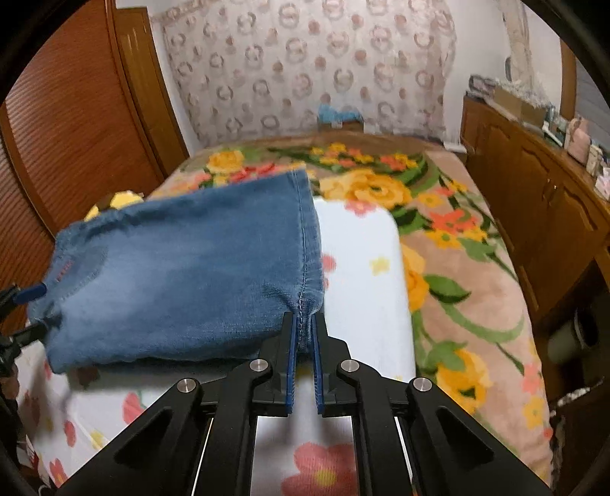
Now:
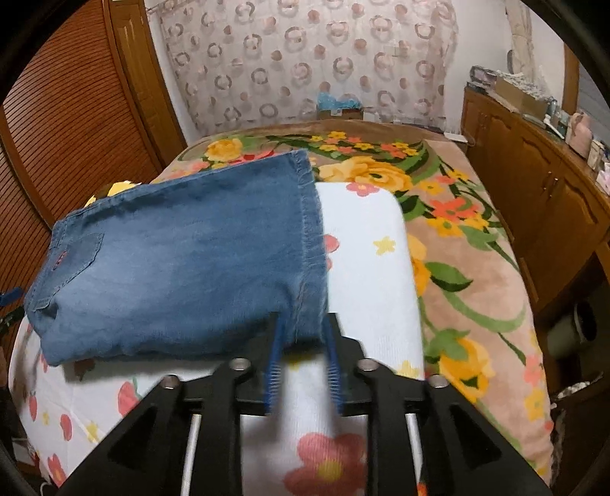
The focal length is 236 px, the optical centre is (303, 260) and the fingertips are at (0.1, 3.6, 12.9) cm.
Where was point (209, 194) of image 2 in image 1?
[210, 210]
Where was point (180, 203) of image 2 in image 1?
[182, 219]
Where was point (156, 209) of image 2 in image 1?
[159, 224]
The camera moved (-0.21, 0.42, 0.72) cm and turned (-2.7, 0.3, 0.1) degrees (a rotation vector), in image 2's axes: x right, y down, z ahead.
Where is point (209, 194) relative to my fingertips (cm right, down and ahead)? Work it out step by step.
In image 1: (210, 210)
Lens distortion: small
Without the rotation = (210, 210) rotated by (2.7, -0.3, -0.1) degrees = (207, 198)
Parallax in y = 198 − 194 = 4 px, too small to triangulate
Estimated depth ≈ 22.1 cm
Right of the camera ≈ -9.7 cm
Down from the camera ≈ -6.8 cm
From the fingertips = (right, down, depth) − fingertips = (-9.7, -6.8, 22.1) − (0.1, 3.6, 12.9) = (-9.8, -10.4, 9.2) cm
Would the fingertips close on that exact spot? no
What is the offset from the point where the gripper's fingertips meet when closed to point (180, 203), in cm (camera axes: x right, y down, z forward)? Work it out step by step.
In image 1: (182, 219)
Lens distortion: too large to triangulate
Estimated depth ≈ 22.2 cm
Right of the camera ≈ -13.2 cm
Down from the camera ≈ -6.1 cm
From the fingertips = (right, down, depth) − fingertips = (-13.2, -6.1, 22.2) − (0.1, 3.6, 12.9) = (-13.3, -9.7, 9.3) cm
Would the fingertips close on that exact spot? no
